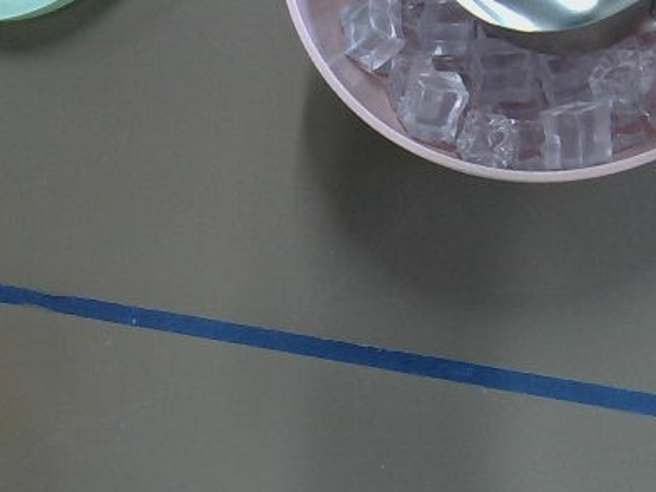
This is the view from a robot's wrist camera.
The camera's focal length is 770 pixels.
Distance from camera: which is greater, the spot at x=86, y=22 or the spot at x=584, y=410?
The spot at x=86, y=22
How far does the camera sit from the spot at x=551, y=240?
Approximately 36.1 centimetres
How far does the camera sit from the spot at x=2, y=67?
Approximately 43.6 centimetres
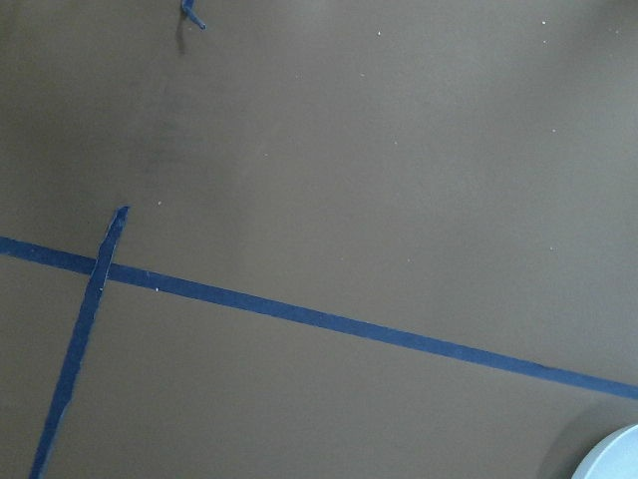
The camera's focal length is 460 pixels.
Distance from camera: which is greater, the spot at x=563, y=142 or the spot at x=24, y=167?
The spot at x=563, y=142
How far does the camera sit from the spot at x=214, y=413?
Approximately 27.2 centimetres
How far does the camera sit from the spot at x=600, y=95?
Approximately 37.6 centimetres
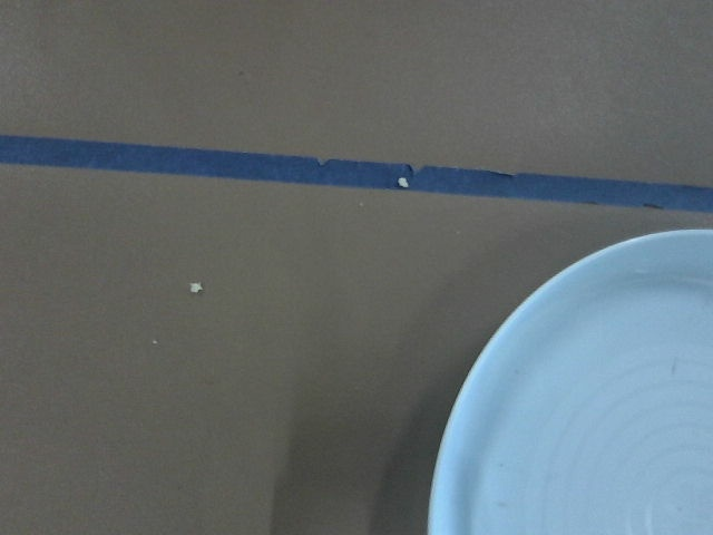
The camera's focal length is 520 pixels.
How far does the camera sit from the spot at x=380, y=459?
Approximately 16.4 centimetres
How far does the camera sit from the spot at x=121, y=103?
Approximately 17.5 centimetres
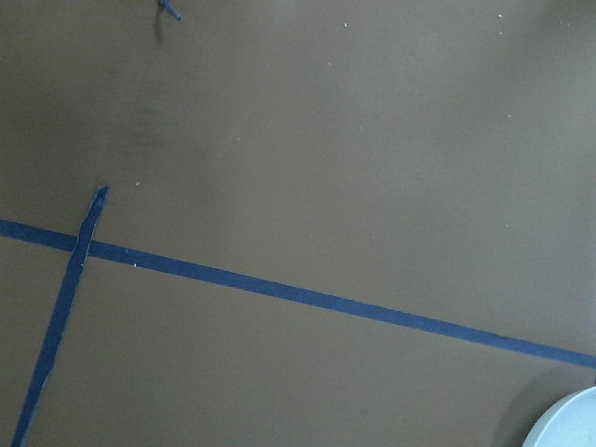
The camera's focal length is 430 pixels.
How far does the camera sit from the spot at x=227, y=113?
Approximately 30.1 centimetres
How far does the camera sit from the spot at x=169, y=142?
Approximately 28.8 centimetres
